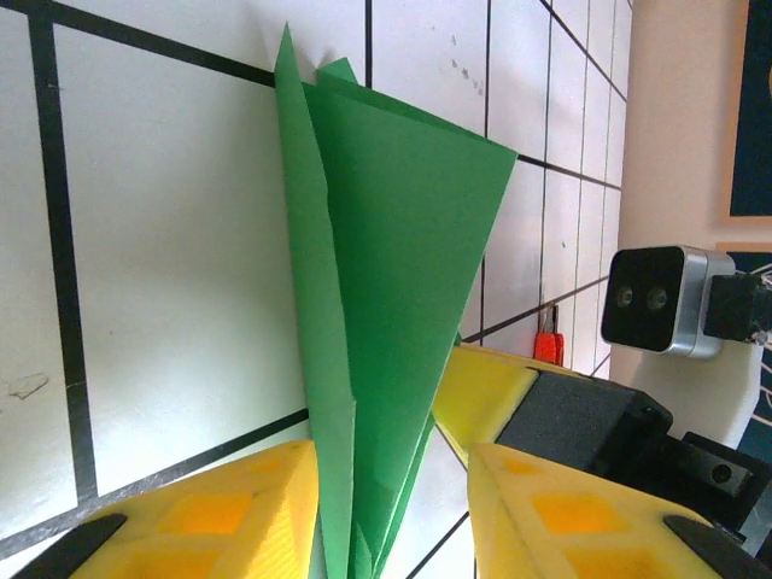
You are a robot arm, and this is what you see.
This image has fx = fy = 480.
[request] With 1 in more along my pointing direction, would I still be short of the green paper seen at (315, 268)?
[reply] yes
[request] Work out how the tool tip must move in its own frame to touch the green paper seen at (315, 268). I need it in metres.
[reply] left by 0.020 / up by 0.022 / forward by 0.047
